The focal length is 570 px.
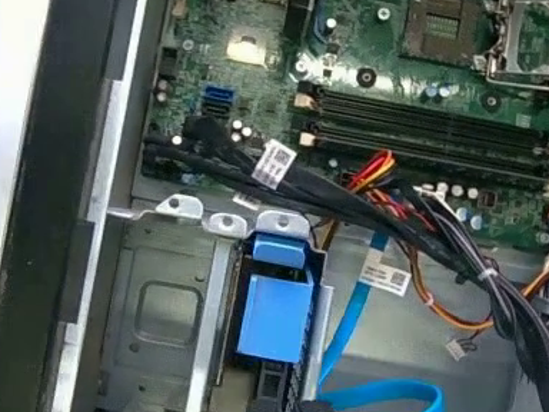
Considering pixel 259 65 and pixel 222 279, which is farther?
pixel 259 65

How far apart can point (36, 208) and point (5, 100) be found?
207mm

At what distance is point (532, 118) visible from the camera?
340mm

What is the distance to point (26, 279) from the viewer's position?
0.543 feet

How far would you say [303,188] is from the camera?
259mm

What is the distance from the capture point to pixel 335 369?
0.346m

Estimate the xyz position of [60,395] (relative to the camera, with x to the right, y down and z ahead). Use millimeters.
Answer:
(-66, 59, 172)

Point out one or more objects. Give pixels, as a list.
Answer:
- blue flat wire (382, 411)

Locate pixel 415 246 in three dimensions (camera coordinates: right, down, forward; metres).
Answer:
(0.068, 0.020, 0.280)

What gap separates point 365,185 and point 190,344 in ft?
0.482

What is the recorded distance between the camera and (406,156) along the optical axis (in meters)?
0.320

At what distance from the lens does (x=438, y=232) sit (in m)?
0.281

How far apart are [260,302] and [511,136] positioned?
8.42 inches

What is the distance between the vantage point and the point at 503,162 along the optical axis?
1.069 feet

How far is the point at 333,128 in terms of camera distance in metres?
0.322

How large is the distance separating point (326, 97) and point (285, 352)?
6.94 inches

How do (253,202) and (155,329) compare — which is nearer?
(253,202)

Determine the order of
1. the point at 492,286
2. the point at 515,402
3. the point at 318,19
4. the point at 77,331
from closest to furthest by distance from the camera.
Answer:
the point at 77,331, the point at 492,286, the point at 515,402, the point at 318,19
